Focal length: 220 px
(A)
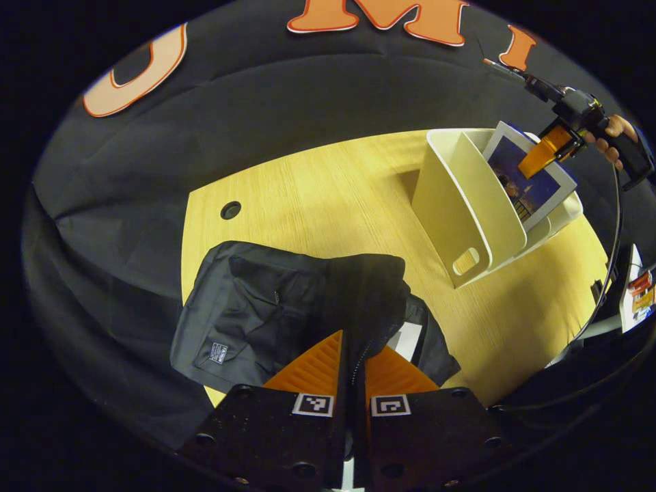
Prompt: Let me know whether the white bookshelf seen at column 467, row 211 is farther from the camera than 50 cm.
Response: no

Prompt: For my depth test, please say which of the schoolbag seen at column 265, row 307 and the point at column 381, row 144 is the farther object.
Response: point at column 381, row 144

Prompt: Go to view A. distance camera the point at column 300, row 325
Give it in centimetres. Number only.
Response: 30.1

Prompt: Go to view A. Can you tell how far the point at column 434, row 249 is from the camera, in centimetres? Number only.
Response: 37.9

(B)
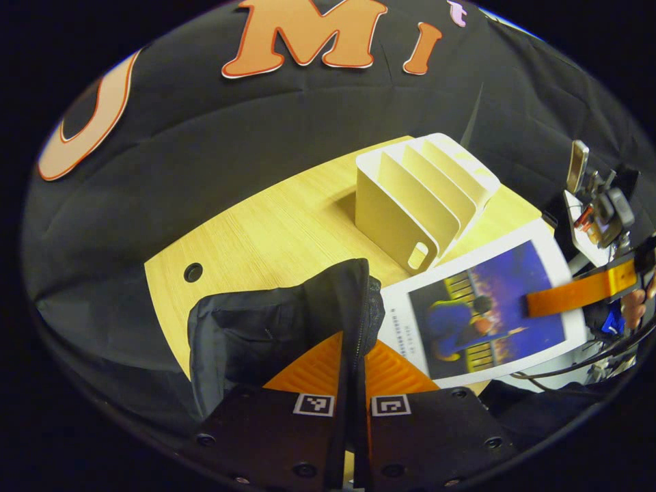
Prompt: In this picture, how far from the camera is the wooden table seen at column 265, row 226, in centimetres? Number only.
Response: 50.9

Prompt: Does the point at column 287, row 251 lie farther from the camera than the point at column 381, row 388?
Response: yes

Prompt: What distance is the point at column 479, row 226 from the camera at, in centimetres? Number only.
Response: 48.7

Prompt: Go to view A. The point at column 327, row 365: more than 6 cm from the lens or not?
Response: yes

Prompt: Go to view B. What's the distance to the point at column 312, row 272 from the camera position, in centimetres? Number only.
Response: 42.4

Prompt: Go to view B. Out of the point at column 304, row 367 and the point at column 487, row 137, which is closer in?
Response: point at column 304, row 367

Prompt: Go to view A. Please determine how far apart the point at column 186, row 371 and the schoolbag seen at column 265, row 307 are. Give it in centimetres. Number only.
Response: 18.5

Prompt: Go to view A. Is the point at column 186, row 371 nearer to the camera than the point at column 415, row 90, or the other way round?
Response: point at column 186, row 371

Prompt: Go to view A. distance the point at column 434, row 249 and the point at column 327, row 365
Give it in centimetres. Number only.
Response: 35.2

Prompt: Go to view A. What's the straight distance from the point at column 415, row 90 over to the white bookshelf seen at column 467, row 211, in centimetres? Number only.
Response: 40.9

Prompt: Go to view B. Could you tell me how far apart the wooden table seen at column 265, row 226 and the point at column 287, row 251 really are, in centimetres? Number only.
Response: 10.6

